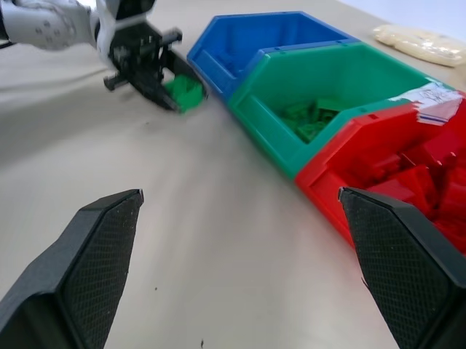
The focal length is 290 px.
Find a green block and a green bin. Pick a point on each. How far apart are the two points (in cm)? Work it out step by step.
Green block: at (185, 90), depth ≈ 32.7 cm
Green bin: at (352, 75), depth ≈ 34.2 cm
Offset across the image ≈ 19.8 cm
Depth offset = 34.2 − 32.7 = 1.5 cm
Distance = √(offset across the image² + depth offset²) = √(19.8² + 1.5²) = 19.9 cm
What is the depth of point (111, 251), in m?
0.075
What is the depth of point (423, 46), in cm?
51.6
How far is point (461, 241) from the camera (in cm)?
18.7
